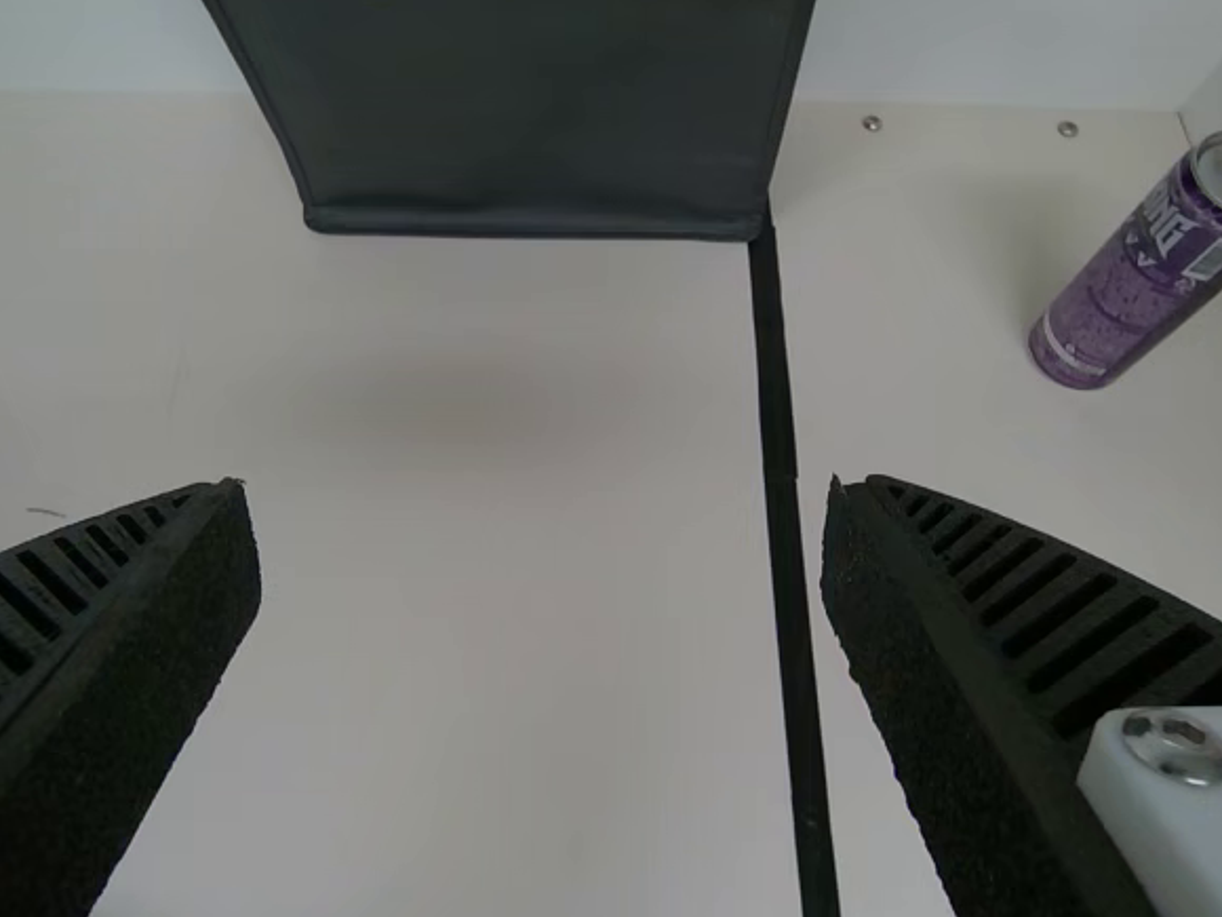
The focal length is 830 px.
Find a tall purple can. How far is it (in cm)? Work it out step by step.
Location: (1199, 228)
Edges: (1125, 222), (1206, 302)
Size in pixels = √((1206 − 1125)² + (302 − 222)²) = 114 px
Actual size ≈ 5.6 cm
Depth = focal length × actual size / size in pixels = 830 × 5.6 / 114 = 40.8 cm
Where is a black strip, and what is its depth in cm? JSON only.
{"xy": [820, 903], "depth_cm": 38.2}
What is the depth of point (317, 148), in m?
0.488
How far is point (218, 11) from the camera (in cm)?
40.5
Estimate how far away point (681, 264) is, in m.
0.534
